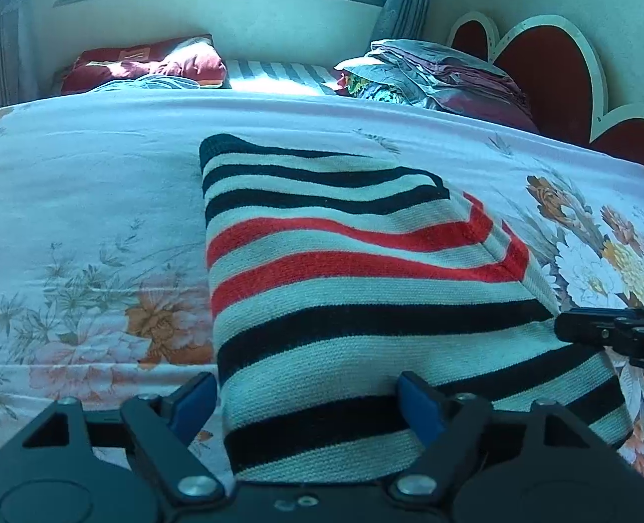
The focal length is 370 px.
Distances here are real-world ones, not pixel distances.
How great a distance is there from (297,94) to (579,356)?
0.453 m

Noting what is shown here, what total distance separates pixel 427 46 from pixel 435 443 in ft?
4.522

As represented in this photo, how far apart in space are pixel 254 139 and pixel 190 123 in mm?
77

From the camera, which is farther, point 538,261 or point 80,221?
point 538,261

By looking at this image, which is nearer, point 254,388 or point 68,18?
point 254,388

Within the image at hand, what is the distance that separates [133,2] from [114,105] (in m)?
1.449

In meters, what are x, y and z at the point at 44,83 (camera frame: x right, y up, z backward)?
(-1.323, 0.908, -1.273)

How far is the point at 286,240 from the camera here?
0.198m

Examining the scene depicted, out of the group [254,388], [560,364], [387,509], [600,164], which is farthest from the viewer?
[600,164]

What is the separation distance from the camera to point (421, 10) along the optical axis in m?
1.546

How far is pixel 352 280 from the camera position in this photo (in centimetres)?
18.3

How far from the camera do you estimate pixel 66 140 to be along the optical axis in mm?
311

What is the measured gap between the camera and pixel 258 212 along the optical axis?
218mm

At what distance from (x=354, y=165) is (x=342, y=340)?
0.182 meters

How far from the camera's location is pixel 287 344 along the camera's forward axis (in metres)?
0.154

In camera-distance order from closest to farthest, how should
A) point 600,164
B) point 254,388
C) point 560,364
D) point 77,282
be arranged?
point 254,388 < point 560,364 < point 77,282 < point 600,164

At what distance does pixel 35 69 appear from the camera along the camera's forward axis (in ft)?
3.912

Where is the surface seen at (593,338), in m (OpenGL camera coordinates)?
(0.159, -0.041, -0.171)

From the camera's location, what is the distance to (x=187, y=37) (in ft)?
4.640

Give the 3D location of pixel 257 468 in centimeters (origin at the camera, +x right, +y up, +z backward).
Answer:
(-2.4, -7.9, -12.5)

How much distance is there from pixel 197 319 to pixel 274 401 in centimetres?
8.7

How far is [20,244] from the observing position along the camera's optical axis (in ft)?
0.691

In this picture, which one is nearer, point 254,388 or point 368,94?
point 254,388
